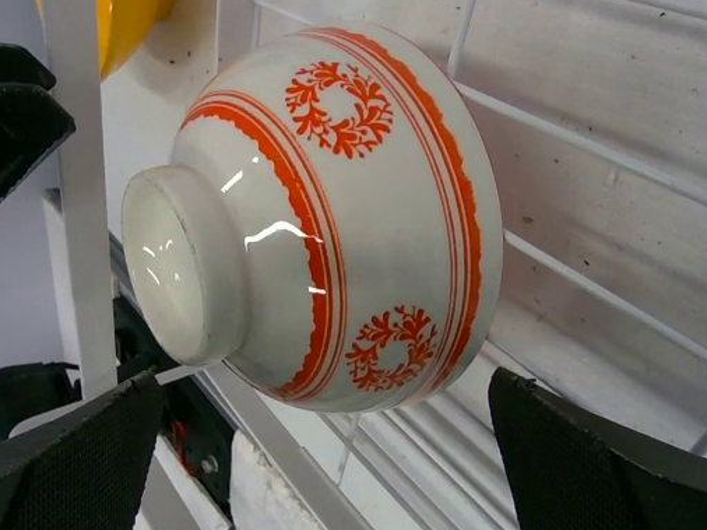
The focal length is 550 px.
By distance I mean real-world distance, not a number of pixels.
Based on this photo, what's the distance between the spot at (350, 457) and the spot at (412, 244)?

That's roughly 7.5 inches.

If you measured from the camera, how much farther would the spot at (590, 325) be than the spot at (412, 244)?

Roughly 2.1 inches farther from the camera.

So how far is the spot at (609, 358) from the spot at (590, 325)?

They're about 0.4 inches apart.

